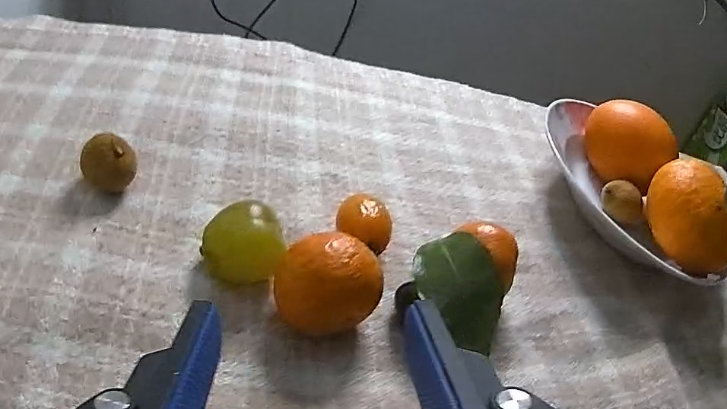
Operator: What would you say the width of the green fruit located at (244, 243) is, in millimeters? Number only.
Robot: 32
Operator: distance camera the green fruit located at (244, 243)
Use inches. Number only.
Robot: 6.8
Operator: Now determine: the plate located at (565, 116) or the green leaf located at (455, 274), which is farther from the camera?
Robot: plate
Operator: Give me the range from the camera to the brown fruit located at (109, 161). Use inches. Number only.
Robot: 7.3
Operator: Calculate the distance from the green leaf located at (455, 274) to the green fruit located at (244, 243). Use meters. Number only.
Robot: 0.081
